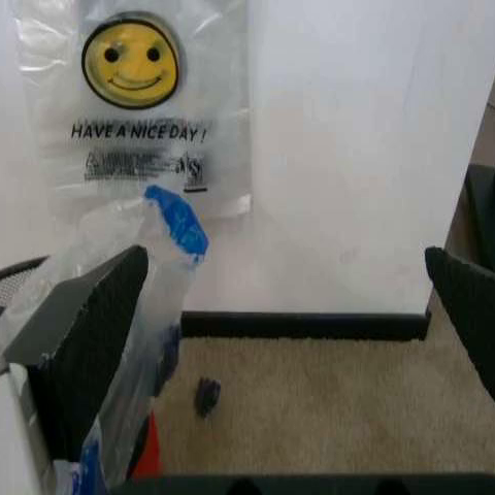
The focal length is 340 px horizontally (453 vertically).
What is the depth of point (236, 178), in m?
0.525
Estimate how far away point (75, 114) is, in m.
0.475
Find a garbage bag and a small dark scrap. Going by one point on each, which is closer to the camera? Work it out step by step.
Garbage bag: at (136, 114), depth ≈ 47.4 cm
Small dark scrap: at (205, 394), depth ≈ 60.6 cm
Comparison: 47.4 < 60.6
Closer: garbage bag
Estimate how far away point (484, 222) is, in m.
0.820
